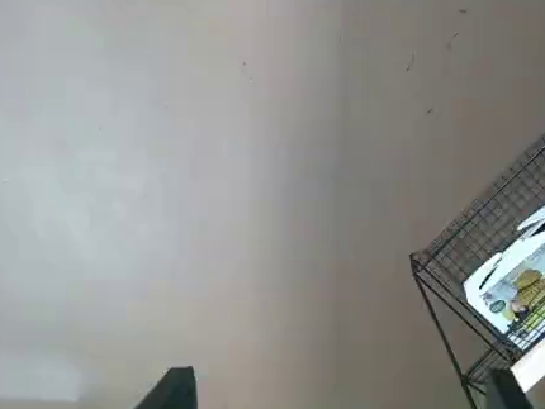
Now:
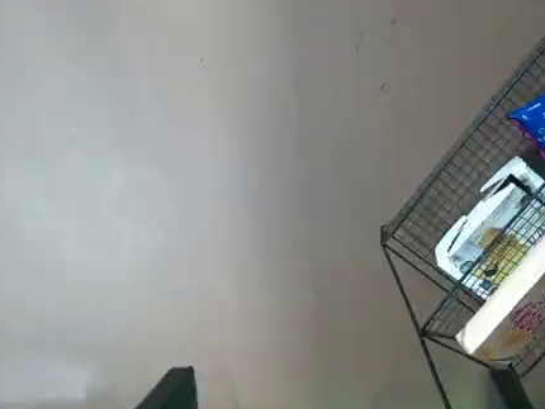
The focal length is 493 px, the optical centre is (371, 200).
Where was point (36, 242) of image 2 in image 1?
[47, 232]
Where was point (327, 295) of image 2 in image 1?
[346, 319]
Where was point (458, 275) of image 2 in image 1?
[487, 314]
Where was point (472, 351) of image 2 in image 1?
hidden
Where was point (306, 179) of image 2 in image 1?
[338, 197]
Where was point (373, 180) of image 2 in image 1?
[408, 206]
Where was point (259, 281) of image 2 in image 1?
[276, 297]
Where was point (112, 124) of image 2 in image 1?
[143, 119]
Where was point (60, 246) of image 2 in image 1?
[72, 239]
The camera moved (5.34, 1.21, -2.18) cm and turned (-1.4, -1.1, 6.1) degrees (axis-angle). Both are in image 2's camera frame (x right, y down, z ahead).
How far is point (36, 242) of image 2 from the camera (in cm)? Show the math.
In image 1: (47, 232)
Lens distortion: small
Corrected for the turn = (47, 232) rotated by (1.4, 1.1, -6.1) degrees = (66, 253)
Parallax in x = 66 - 36 = 30 px
Pixels from centre = 66 - 371 = -305 px
Depth = (focal length * move right - pixels from centre * move ahead) / parallax = (493 * 5.34 - (-305) * (-2.18)) / 30 = (2632.62 - 664.9) / 30 = 1967.72 / 30 = 65.6 cm
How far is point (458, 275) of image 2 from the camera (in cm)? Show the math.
In image 1: (487, 314)
Lens distortion: small
Corrected for the turn = (487, 314) rotated by (1.4, 1.1, -6.1) degrees = (507, 288)
Parallax in x = 507 - 458 = 49 px
Pixels from centre = 507 - 371 = 136 px
Depth = (focal length * move right - pixels from centre * move ahead) / parallax = (493 * 5.34 - 136 * (-2.18)) / 49 = (2632.62 - (-296.48)) / 49 = 2929.1 / 49 = 59.8 cm
